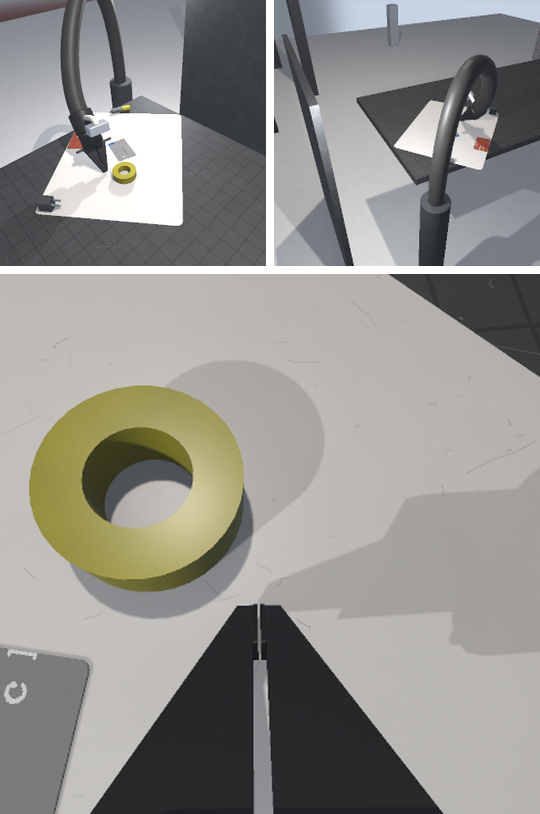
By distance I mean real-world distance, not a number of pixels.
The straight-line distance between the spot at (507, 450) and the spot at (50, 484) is 153 mm.
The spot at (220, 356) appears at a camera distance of 148 mm.
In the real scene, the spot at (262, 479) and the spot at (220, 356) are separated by 53 mm, point to point.
